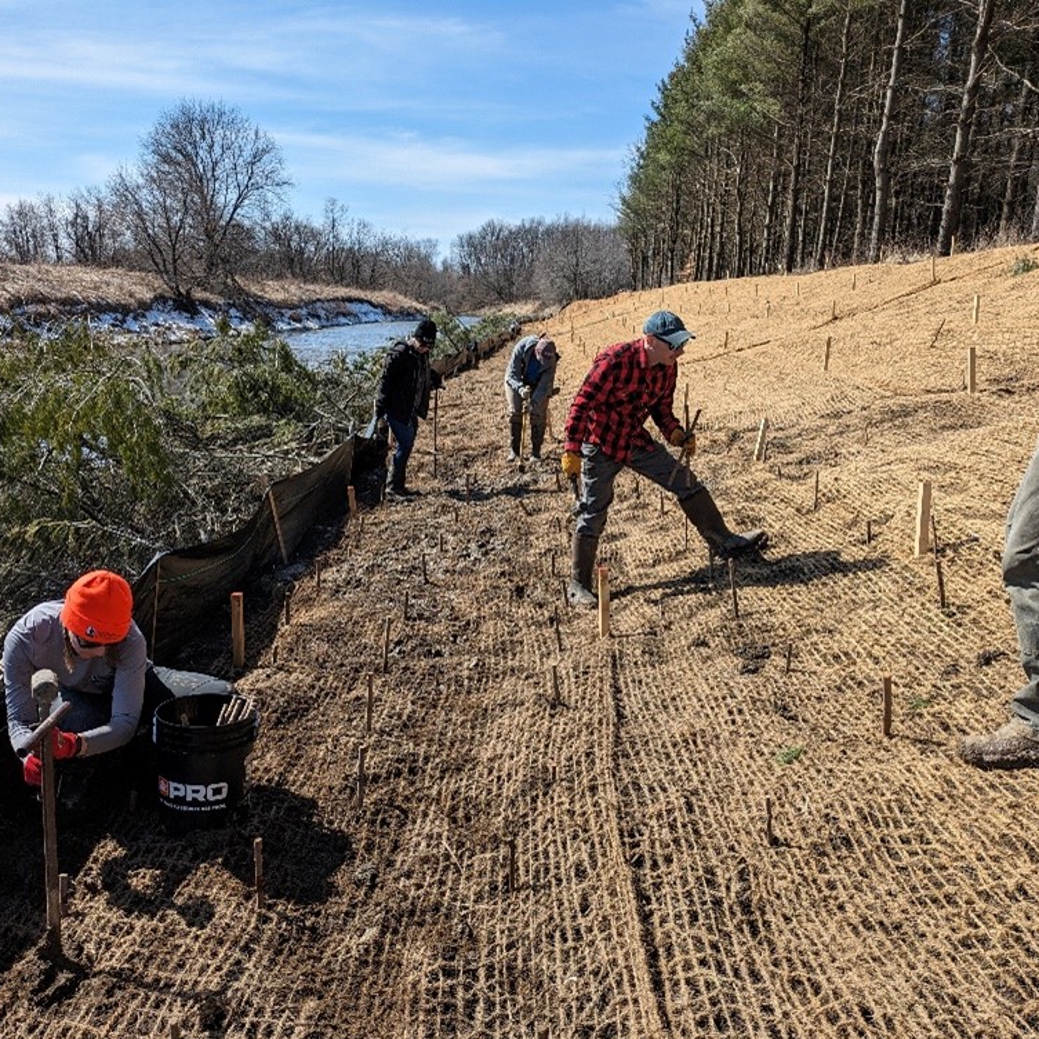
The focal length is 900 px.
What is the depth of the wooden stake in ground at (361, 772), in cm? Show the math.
Edge pixels: (362, 744), (360, 806)
True size ≈ 25.0 cm
Apparent size = √((362 − 360)² + (806 − 744)²) = 62 px
Depth = focal length × true size / apparent size = 900 × 25.0 / 62 = 362.9 cm
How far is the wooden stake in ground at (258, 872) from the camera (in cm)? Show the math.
Edge pixels: (258, 836), (260, 908)
True size ≈ 22.9 cm
Apparent size = √((260 − 258)² + (908 − 836)²) = 72 px
Depth = focal length × true size / apparent size = 900 × 22.9 / 72 = 286.2 cm
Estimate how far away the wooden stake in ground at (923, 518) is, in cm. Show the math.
Edge pixels: (925, 480), (922, 555)
True size ≈ 39.3 cm
Apparent size = √((925 − 922)² + (555 − 480)²) = 75 px
Depth = focal length × true size / apparent size = 900 × 39.3 / 75 = 471.6 cm
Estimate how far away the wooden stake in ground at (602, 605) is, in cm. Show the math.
Edge pixels: (602, 563), (604, 638)
True size ≈ 40.1 cm
Apparent size = √((604 − 602)² + (638 − 563)²) = 75 px
Depth = focal length × true size / apparent size = 900 × 40.1 / 75 = 481.2 cm
